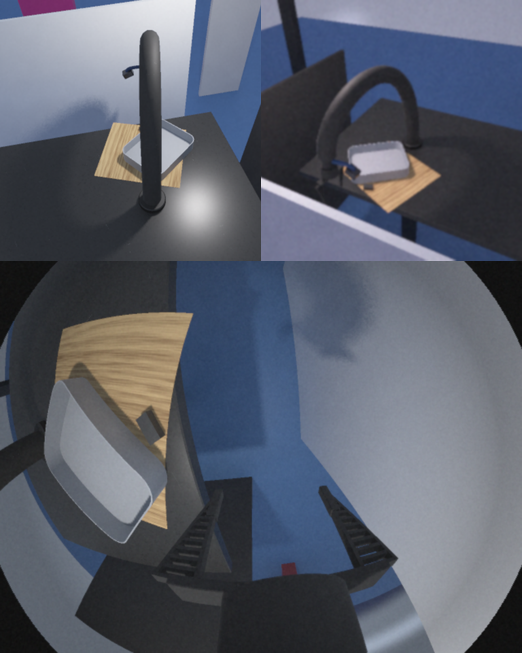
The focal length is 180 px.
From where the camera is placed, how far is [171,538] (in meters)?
0.26

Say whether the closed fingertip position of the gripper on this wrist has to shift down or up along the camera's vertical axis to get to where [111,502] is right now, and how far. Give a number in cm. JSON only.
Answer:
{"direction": "down", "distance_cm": 5.1}

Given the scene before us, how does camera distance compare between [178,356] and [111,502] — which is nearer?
[178,356]

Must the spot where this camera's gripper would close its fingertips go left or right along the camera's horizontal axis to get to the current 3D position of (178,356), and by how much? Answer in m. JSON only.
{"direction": "left", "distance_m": 0.098}

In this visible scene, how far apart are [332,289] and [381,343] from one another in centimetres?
27.4

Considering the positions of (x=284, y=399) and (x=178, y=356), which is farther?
(x=284, y=399)

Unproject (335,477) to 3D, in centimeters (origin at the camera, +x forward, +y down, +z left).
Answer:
(58.9, 7.5, -26.5)

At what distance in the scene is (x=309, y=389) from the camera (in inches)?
29.92

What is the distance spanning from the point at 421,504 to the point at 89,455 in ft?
1.79

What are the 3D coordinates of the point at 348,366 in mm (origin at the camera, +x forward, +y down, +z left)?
(378, -238, -230)

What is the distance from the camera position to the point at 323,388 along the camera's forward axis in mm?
585

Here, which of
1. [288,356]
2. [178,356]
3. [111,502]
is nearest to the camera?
[178,356]

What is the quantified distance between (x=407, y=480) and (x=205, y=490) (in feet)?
1.12

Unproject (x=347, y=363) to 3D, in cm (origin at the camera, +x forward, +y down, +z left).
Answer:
(37.9, -24.6, -22.9)

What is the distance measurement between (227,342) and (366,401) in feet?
2.69

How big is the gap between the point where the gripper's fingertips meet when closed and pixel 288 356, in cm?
94.4

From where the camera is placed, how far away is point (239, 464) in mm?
1114

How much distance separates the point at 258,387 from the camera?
931mm

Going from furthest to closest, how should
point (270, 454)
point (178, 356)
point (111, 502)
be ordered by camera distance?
point (270, 454)
point (111, 502)
point (178, 356)

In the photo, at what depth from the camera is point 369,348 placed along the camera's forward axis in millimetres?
275

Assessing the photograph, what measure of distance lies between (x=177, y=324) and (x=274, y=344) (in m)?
0.86

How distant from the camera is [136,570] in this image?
1.601ft

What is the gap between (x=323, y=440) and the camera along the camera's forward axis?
672 mm

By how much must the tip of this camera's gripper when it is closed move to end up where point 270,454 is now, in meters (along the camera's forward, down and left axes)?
(0.955, -0.041, -0.050)

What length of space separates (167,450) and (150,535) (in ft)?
0.60

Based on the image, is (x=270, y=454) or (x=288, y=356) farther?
(x=270, y=454)

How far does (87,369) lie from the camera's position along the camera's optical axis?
139 millimetres
